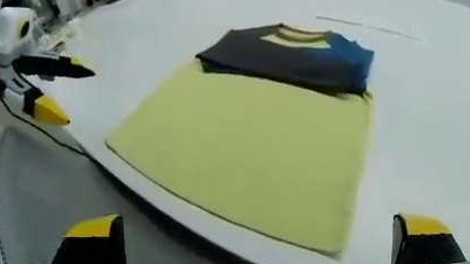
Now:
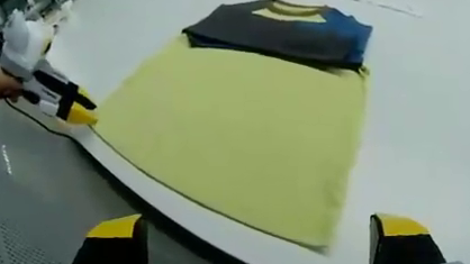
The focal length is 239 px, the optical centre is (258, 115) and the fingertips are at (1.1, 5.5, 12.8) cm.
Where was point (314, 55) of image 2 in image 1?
[321, 81]
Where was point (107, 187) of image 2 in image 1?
[129, 204]
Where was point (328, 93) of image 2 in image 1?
[336, 116]
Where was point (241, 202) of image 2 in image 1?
[258, 215]
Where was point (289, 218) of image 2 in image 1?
[304, 228]
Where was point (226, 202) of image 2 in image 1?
[244, 215]
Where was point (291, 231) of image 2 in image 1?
[305, 239]
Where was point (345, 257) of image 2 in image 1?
[357, 261]
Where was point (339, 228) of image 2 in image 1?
[350, 236]
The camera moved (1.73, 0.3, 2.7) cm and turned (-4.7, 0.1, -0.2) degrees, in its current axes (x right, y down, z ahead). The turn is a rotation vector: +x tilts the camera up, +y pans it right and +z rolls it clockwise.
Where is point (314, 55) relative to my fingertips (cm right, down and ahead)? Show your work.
Same point in image 1: (321, 81)
Lens distortion: small
With the camera's turn undone = (321, 81) rotated by (4.7, -0.1, 0.2) degrees = (322, 61)
Shift in x = 322 - 314 = 8 px, too small to triangulate
Depth by eye ≈ 33.6 cm
Right of the camera ≈ 8.1 cm
Down from the camera ≈ -8.8 cm
From the fingertips = (right, down, depth) - fingertips = (8.1, -8.8, 33.6) - (1.1, 5.5, 12.8) = (7.0, -14.3, 20.8) cm
Is that point where the fingertips would close? no
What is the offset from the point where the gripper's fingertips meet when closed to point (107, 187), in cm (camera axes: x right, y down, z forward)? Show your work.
Same point in image 1: (129, 204)
Lens distortion: too large to triangulate
Depth by eye ≈ 25.5 cm
Right of the camera ≈ -19.7 cm
Down from the camera ≈ 9.4 cm
From the fingertips = (right, down, depth) - fingertips = (-19.7, 9.4, 25.5) - (1.1, 5.5, 12.8) = (-20.8, 3.9, 12.7) cm
Is that point where the fingertips would close? no
